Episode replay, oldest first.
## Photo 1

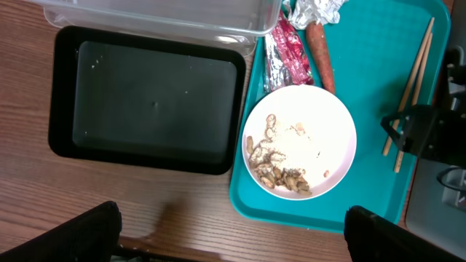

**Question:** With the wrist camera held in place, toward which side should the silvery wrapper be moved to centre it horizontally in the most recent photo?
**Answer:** left

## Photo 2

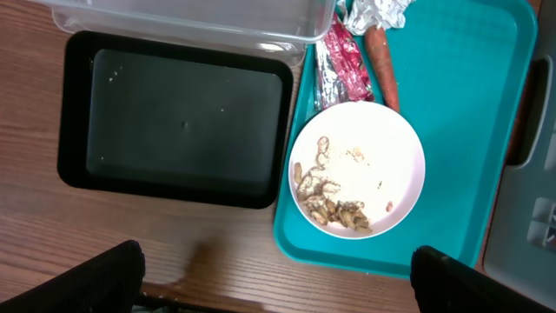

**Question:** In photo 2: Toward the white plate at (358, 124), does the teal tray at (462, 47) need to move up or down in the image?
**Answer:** down

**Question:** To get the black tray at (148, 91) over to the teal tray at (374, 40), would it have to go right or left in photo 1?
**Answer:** right

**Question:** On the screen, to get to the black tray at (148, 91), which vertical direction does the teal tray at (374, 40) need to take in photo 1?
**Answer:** down

